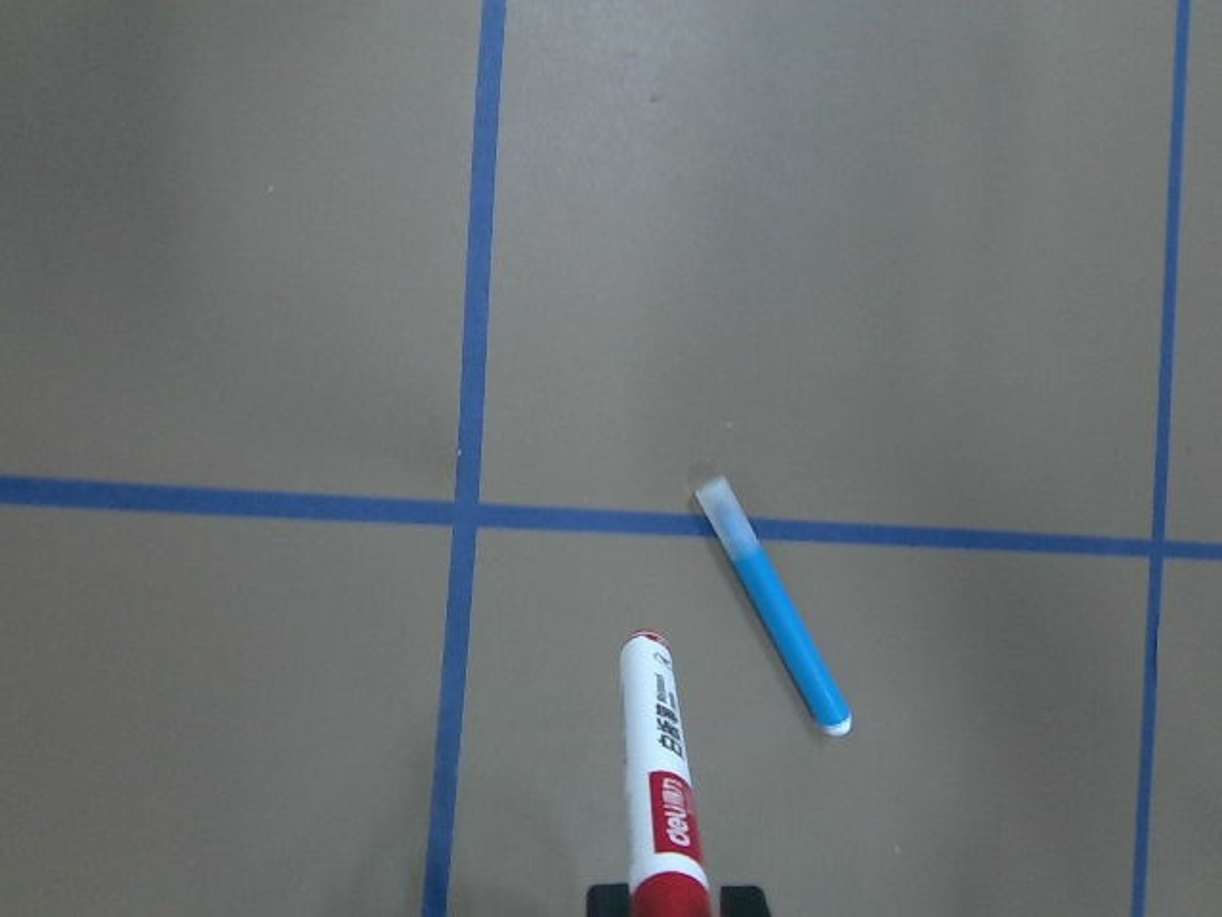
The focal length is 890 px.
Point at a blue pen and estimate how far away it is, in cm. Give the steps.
Position in the image: (715, 495)
Endpoints: (708, 480), (842, 733)
Size in pixels = √((842 - 708)² + (733 - 480)²) = 286 px
Physical size ≈ 13.7 cm
Distance from the camera = focal length · physical size / size in pixels = 890 · 13.7 / 286 = 42.6 cm
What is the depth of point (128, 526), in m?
0.324
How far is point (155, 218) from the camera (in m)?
0.327
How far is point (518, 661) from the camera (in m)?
0.373
